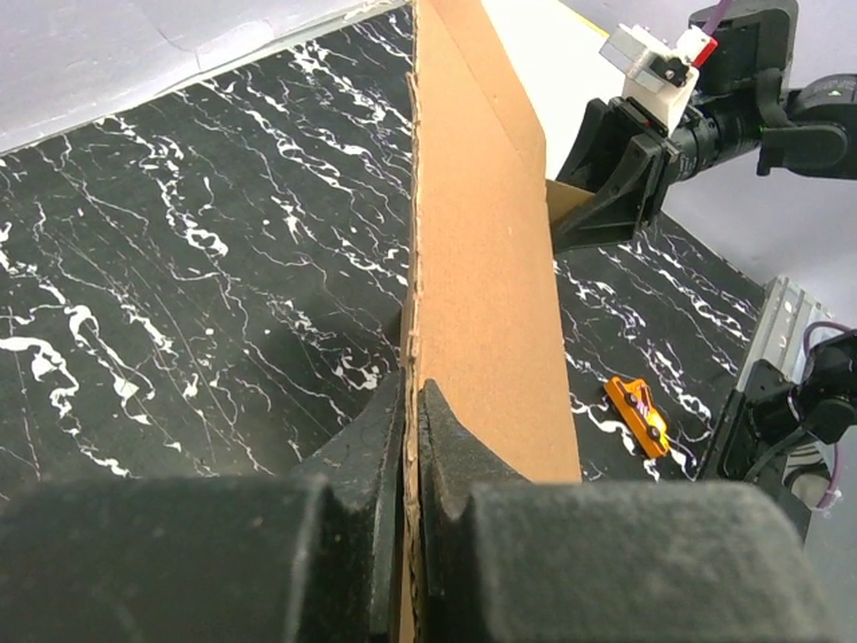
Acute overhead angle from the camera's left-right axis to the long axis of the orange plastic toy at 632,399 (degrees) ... 57
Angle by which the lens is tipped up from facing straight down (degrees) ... 36
